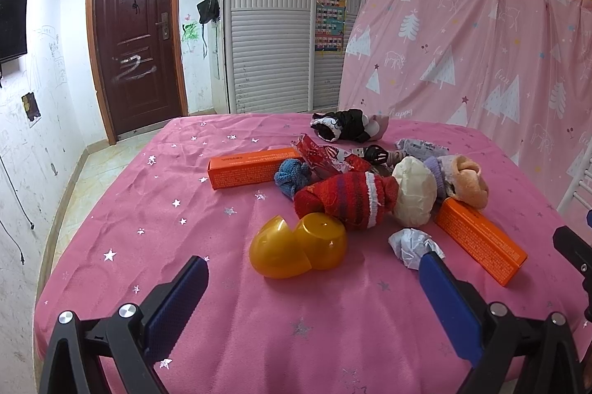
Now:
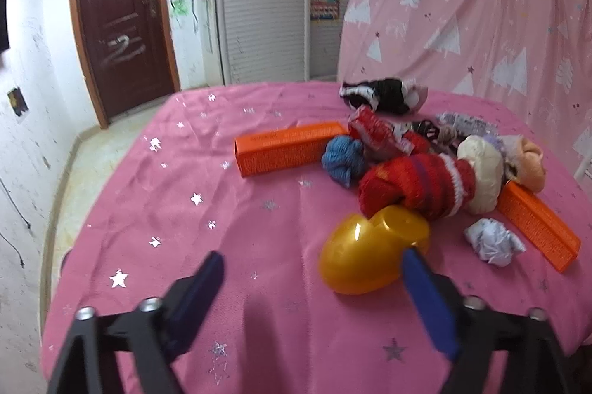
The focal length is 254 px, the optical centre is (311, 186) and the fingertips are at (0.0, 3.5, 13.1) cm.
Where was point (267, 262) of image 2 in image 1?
[217, 250]
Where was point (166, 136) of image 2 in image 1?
[161, 154]
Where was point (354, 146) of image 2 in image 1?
[299, 167]
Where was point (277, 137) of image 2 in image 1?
[242, 159]
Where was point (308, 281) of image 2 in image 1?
[245, 267]
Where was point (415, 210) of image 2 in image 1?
[334, 216]
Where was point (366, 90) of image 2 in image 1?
[330, 120]
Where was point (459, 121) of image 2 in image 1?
[409, 145]
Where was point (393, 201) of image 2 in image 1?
[317, 209]
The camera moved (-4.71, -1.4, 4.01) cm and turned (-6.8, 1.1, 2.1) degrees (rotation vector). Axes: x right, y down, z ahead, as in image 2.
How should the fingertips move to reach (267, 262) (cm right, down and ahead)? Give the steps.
Match in image 1: (217, 250)
Lens distortion: too large to triangulate
Depth by eye ≈ 14.1 cm
Right of the camera ≈ -2.6 cm
Down from the camera ≈ 4.4 cm
From the fingertips = (right, down, depth) - fingertips = (-2.6, 4.4, 14.1) - (0.0, 3.5, 13.1) = (-2.6, 0.9, 1.0) cm
Between the fingers? maybe
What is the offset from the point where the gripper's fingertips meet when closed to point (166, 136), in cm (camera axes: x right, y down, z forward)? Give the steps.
Match in image 1: (161, 154)
Lens distortion: too large to triangulate
Depth by eye ≈ 24.0 cm
Right of the camera ≈ -15.8 cm
Down from the camera ≈ -5.4 cm
From the fingertips = (right, down, depth) - fingertips = (-15.8, -5.4, 24.0) - (0.0, 3.5, 13.1) = (-15.8, -8.9, 10.9) cm
Between the fingers? no
